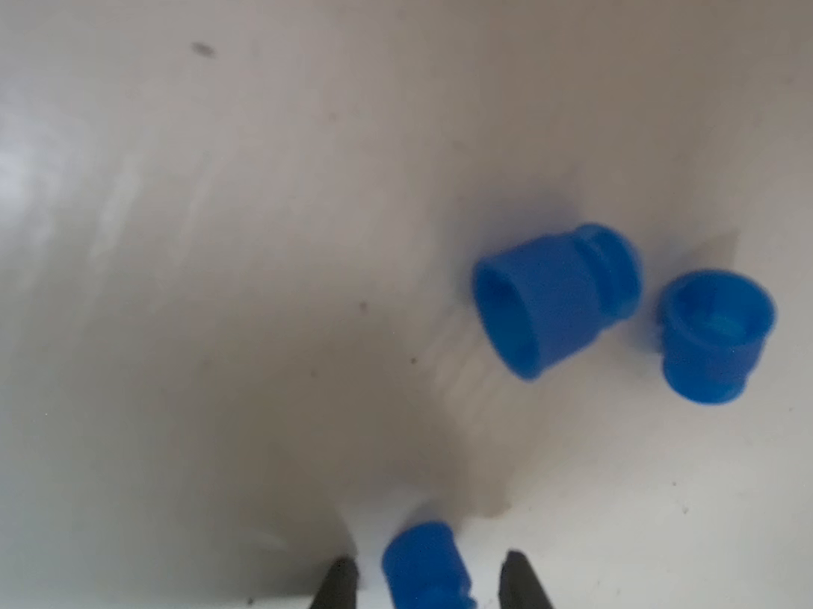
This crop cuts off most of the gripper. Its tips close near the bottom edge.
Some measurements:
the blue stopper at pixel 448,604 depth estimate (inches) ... 3.4
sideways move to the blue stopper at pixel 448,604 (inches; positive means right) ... +0.2
